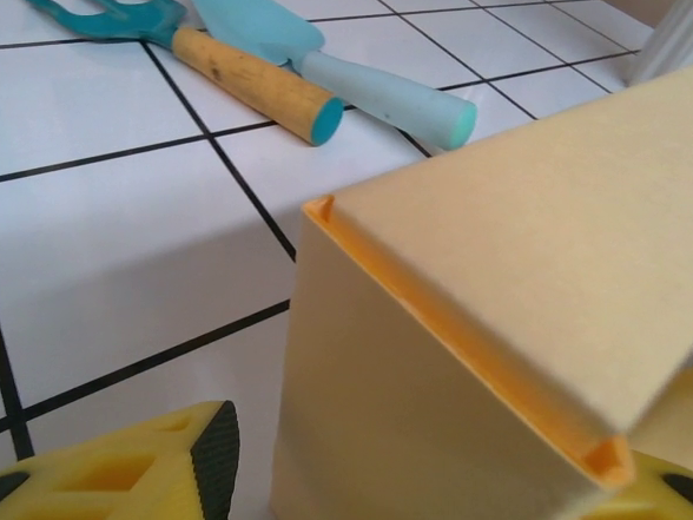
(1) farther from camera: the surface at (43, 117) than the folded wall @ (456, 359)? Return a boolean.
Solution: true
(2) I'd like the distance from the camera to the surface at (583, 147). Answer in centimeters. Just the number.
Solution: 7.6
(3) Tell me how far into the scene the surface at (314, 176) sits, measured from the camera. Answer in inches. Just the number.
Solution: 8.5
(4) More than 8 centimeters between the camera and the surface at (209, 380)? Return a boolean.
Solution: true
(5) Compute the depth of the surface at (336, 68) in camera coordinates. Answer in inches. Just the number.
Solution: 9.7
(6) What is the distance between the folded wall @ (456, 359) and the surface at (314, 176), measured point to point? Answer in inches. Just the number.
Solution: 7.0
